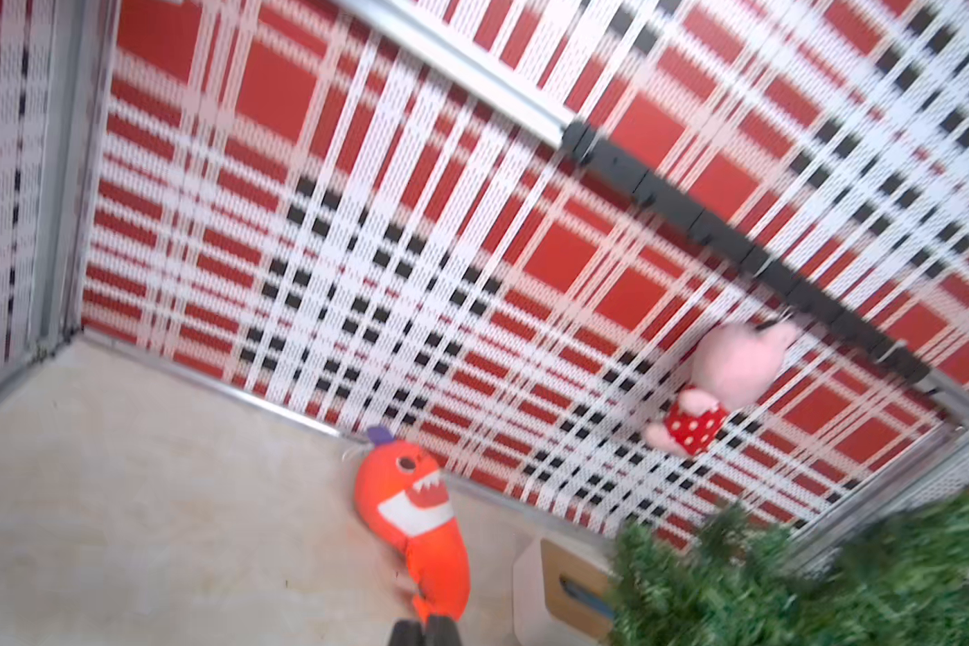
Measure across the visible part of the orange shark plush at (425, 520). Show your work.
Physical size: about 8.6 cm
Edge pixels: (379, 536), (453, 511)
Size in pixels = sqrt((453 - 379)^2 + (536 - 511)^2) = 78 px
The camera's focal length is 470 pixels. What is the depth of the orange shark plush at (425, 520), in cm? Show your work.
Distance from the camera = focal length * physical size / size in pixels = 470 * 8.6 / 78 = 51.8 cm
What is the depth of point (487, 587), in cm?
59.1
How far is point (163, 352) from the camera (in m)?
0.638
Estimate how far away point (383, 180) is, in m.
0.528
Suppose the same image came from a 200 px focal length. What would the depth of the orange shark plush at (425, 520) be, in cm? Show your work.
Distance from the camera = focal length * physical size / size in pixels = 200 * 8.6 / 78 = 22.1 cm
